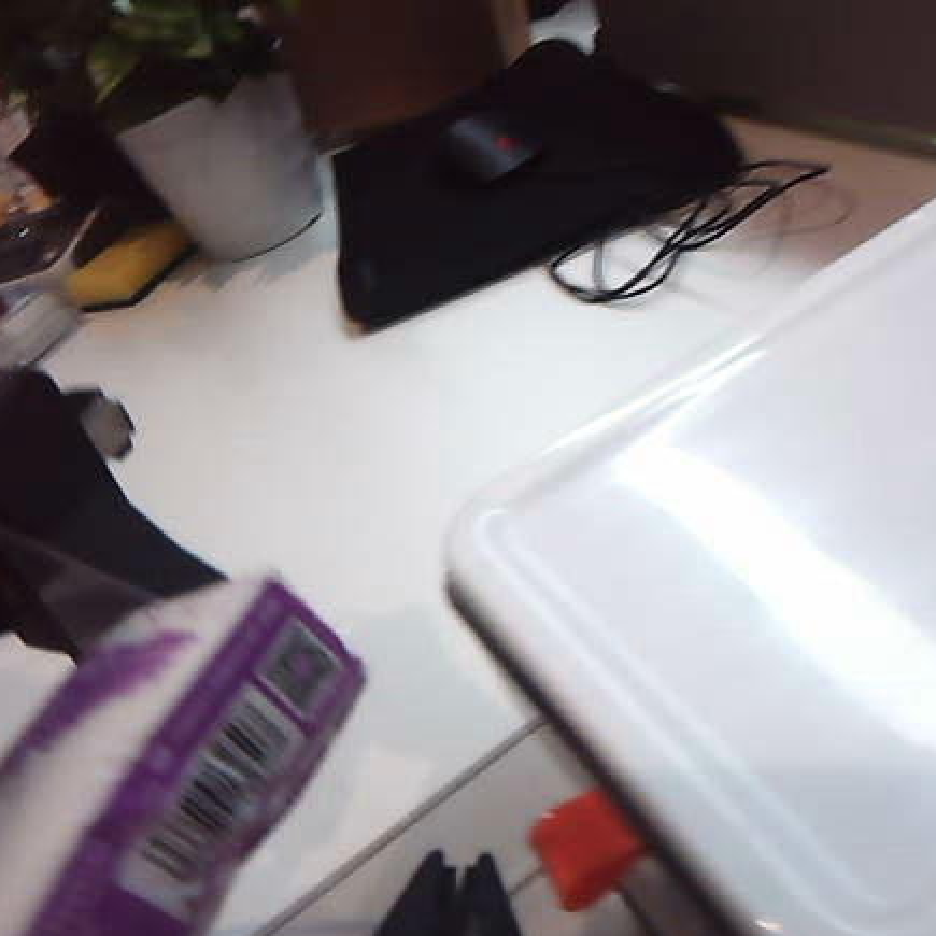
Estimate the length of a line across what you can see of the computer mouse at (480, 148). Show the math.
Real size: about 5.5 cm
Edge pixels: (452, 166), (514, 128)
Apparent size = sqrt((514 - 452)^2 + (166 - 128)^2) = 73 px
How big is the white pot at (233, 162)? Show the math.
Real size: about 13.5 cm
Edge pixels: (199, 99), (257, 252)
Apparent size = sqrt((257 - 199)^2 + (252 - 99)^2) = 164 px
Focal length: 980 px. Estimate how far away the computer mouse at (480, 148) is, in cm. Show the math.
Distance = focal length * real size / apparent size = 980 * 5.5 / 73 = 73.8 cm
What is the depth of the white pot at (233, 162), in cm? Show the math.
Distance = focal length * real size / apparent size = 980 * 13.5 / 164 = 80.7 cm
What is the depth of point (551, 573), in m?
0.179
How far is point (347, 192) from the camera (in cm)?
81.8
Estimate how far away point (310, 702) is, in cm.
15.7
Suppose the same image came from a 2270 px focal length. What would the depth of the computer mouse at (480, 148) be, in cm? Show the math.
Distance = focal length * real size / apparent size = 2270 * 5.5 / 73 = 171.0 cm
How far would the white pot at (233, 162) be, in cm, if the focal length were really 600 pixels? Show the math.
Distance = focal length * real size / apparent size = 600 * 13.5 / 164 = 49.4 cm
